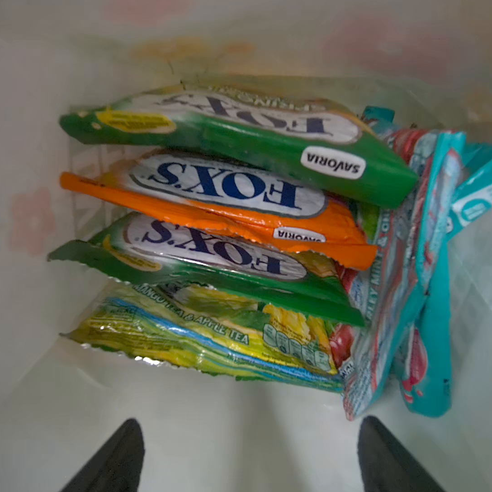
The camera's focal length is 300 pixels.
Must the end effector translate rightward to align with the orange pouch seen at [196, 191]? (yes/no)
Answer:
No
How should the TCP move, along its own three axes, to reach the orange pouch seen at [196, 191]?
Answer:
Left by 3.1 centimeters, up by 4.7 centimeters and forward by 9.7 centimeters
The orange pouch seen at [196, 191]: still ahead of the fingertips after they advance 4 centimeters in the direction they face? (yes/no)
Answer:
Yes
